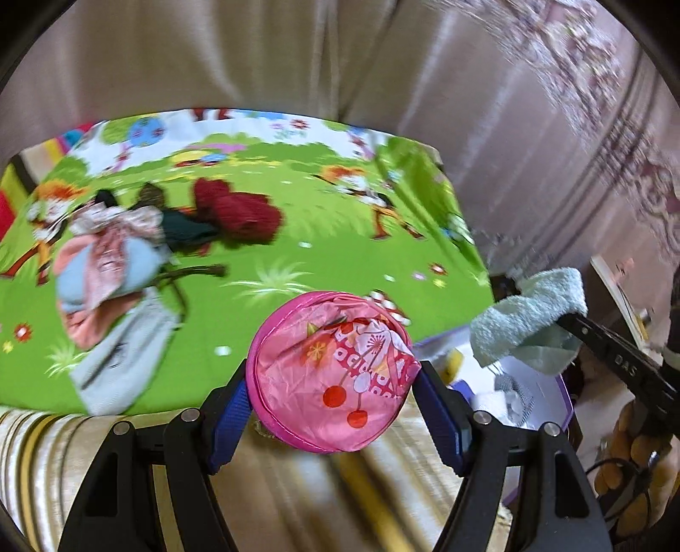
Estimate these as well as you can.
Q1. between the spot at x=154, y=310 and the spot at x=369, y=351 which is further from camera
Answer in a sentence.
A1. In this photo, of the spot at x=154, y=310 and the spot at x=369, y=351, the more distant one is the spot at x=154, y=310.

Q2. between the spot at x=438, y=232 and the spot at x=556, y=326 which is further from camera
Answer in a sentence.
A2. In this photo, of the spot at x=438, y=232 and the spot at x=556, y=326, the more distant one is the spot at x=438, y=232.

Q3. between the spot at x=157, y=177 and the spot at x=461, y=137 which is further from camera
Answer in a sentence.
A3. In this photo, of the spot at x=157, y=177 and the spot at x=461, y=137, the more distant one is the spot at x=461, y=137.

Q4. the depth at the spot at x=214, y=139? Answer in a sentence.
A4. Relative to the camera, the spot at x=214, y=139 sits at a depth of 19.2 inches.

